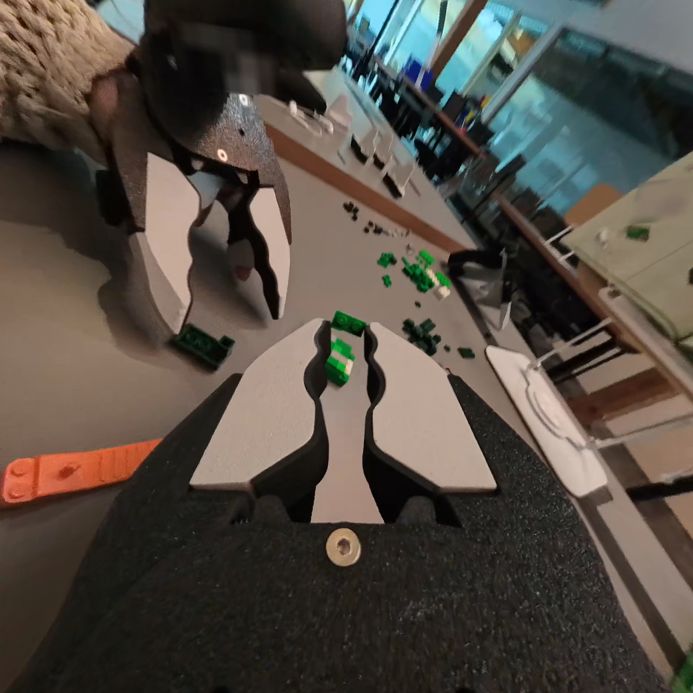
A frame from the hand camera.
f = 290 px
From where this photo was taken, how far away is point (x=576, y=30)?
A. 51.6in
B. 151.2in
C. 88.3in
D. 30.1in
B.
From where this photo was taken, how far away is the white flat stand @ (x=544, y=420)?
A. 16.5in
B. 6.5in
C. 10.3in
A.
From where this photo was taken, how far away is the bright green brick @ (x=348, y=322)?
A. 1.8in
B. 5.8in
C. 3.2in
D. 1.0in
B.
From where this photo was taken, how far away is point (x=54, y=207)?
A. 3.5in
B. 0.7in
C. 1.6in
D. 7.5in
D.
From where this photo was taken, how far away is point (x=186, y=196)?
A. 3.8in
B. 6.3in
B.
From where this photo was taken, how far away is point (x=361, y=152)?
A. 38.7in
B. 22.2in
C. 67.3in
B.
